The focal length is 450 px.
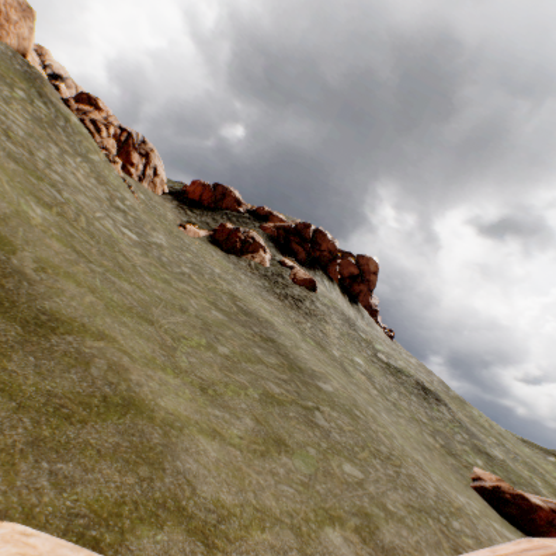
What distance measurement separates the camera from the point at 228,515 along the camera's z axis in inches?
391

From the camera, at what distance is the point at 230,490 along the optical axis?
10.9m

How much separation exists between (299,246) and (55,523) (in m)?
47.2

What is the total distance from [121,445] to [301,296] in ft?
107

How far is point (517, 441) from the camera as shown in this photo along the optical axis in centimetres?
5609

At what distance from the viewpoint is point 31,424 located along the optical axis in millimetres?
9047

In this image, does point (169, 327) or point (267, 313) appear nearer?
point (169, 327)

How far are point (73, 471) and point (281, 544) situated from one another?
16.9 ft

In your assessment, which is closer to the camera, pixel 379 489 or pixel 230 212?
pixel 379 489

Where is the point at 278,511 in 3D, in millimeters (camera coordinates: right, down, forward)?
(20, 6281, 11418)

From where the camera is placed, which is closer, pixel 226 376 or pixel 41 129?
pixel 226 376

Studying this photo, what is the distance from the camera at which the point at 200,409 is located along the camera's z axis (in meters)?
14.0

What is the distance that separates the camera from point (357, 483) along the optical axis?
1555 centimetres

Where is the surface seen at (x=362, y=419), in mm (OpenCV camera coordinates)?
(4319, 7228, 22031)

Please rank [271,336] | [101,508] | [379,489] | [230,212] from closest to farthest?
1. [101,508]
2. [379,489]
3. [271,336]
4. [230,212]

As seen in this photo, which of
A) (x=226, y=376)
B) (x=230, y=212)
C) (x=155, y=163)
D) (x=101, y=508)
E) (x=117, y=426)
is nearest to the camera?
(x=101, y=508)

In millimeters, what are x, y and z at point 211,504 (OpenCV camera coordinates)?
(-1533, 5245, 9885)

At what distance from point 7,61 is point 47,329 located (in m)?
33.8

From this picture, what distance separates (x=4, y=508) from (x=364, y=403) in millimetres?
20702

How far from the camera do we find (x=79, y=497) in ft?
26.5

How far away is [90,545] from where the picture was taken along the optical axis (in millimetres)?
7331

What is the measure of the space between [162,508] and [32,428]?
3.09 meters

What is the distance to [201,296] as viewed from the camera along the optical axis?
2647cm
